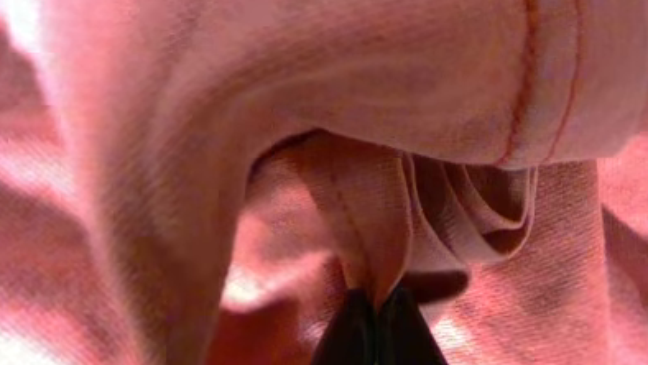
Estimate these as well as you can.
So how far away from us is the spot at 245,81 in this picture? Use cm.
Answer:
7.5 centimeters
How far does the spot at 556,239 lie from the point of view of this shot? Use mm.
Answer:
106 millimeters
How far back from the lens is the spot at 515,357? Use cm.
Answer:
10.9 centimeters
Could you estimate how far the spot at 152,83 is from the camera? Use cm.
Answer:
7.6 centimeters
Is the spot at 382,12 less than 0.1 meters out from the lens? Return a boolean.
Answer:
True
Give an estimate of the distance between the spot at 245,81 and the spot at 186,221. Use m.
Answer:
0.022 meters
